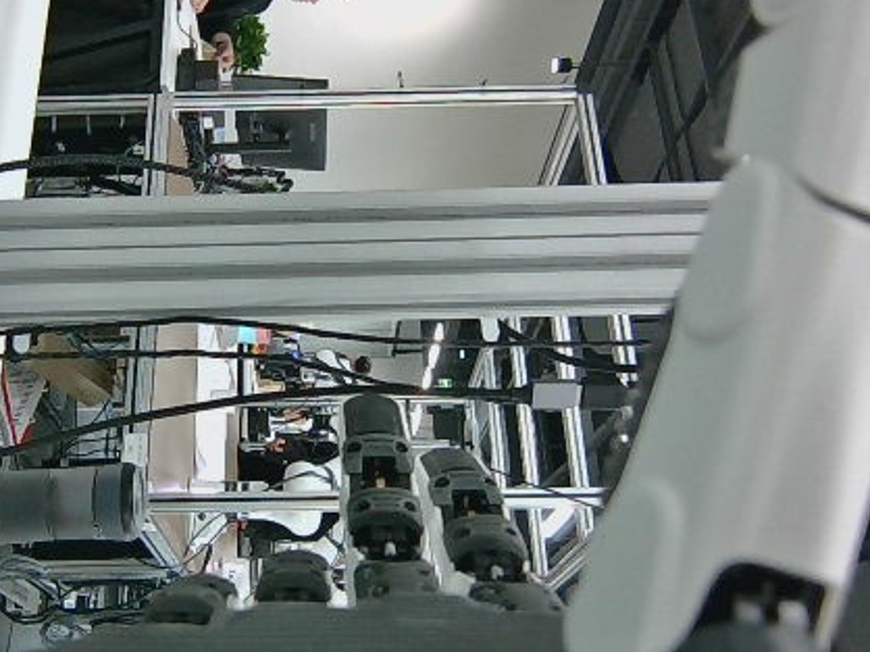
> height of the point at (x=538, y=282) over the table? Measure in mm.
It's 234 millimeters up.
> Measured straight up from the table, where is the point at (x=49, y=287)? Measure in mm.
It's 0 millimeters up.
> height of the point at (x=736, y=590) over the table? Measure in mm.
It's 149 millimeters up.
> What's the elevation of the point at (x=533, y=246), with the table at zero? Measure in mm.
Its height is 233 millimeters.
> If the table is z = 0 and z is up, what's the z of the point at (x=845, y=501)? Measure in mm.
Its height is 155 millimeters.
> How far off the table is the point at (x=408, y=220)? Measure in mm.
It's 173 millimeters up.
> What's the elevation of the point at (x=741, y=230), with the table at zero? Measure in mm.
Its height is 151 millimeters.
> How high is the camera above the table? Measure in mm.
The camera is at 120 millimeters.
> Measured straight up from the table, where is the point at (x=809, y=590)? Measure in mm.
Its height is 153 millimeters.
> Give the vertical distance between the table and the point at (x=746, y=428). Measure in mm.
It's 149 millimeters up.
